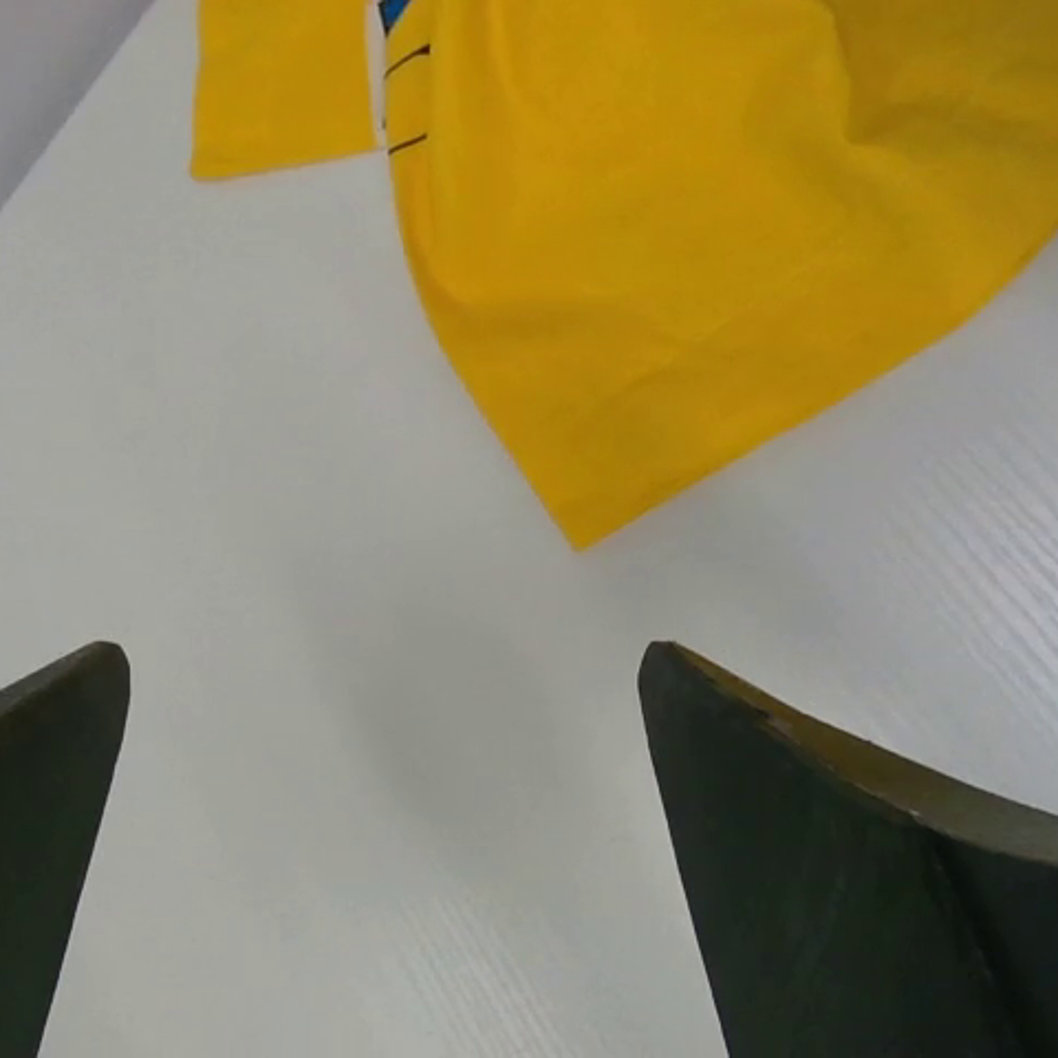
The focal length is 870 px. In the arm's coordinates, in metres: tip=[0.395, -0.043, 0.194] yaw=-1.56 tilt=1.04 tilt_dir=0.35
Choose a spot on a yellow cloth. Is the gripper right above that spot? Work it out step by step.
Yellow cloth: at (691, 214)
Spot straight below the gripper: (635, 628)
Gap right in the image ≈ 0.023 m
Gap up in the image ≈ 0.143 m
Image right, in the arm's axes = (cos(yaw), sin(yaw)) = (cos(-1.56), sin(-1.56)) = (0.011, -1.000)
Image up, in the arm's axes = (-sin(yaw), cos(yaw)) = (1.000, 0.011)
Move = gap right · image right + gap up · image up = 0.023 · (0.011, -1.000) + 0.143 · (1.000, 0.011) = (0.143, -0.021) m
New position = tip + move = (0.395, -0.043) + (0.143, -0.021) = (0.538, -0.064) m
Distance to move = √(0.143² + (-0.021)²) = 0.145 m
Lined up (within 0.02 m)? 0.145 ≥ 0.02, so no
